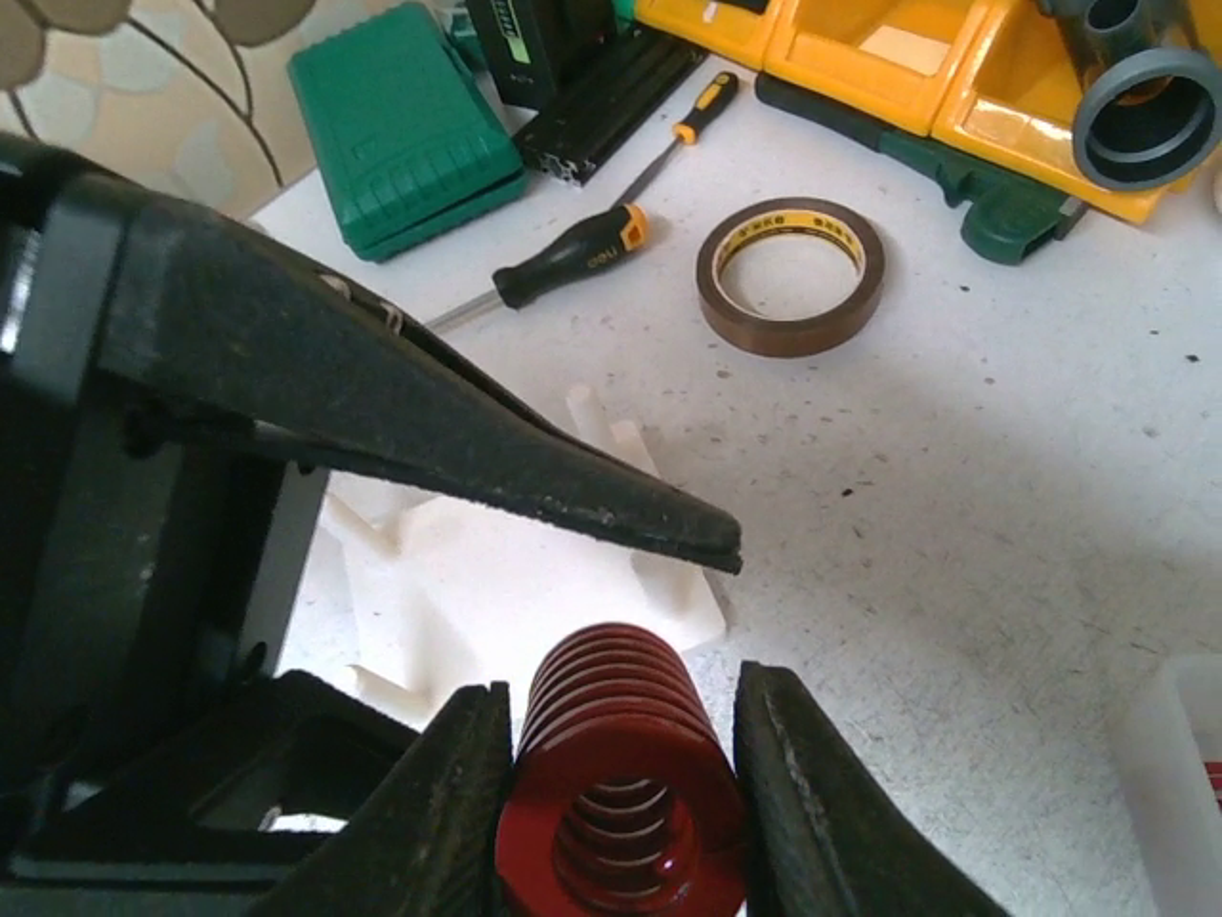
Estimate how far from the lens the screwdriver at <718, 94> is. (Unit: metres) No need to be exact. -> 0.48
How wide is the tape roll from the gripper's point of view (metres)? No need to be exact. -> 0.10
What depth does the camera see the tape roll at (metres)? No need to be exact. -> 0.38
